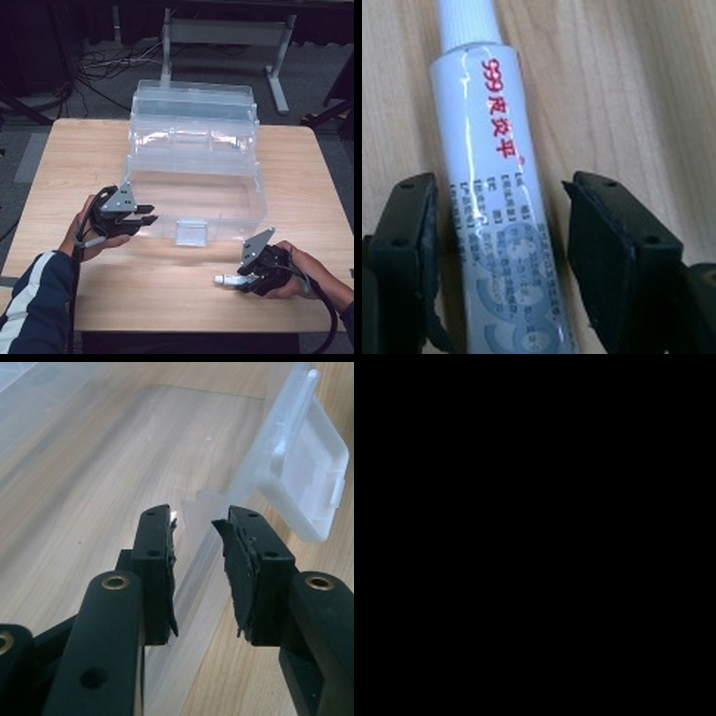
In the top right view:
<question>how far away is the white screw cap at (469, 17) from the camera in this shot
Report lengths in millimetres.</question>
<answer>102 mm</answer>
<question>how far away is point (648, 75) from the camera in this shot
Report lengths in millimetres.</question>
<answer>122 mm</answer>
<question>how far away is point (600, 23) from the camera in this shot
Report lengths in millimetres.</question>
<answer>123 mm</answer>
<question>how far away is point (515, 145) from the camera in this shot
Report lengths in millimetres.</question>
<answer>96 mm</answer>
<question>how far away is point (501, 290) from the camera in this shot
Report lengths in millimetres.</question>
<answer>93 mm</answer>
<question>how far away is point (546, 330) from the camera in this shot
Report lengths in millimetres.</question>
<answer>94 mm</answer>
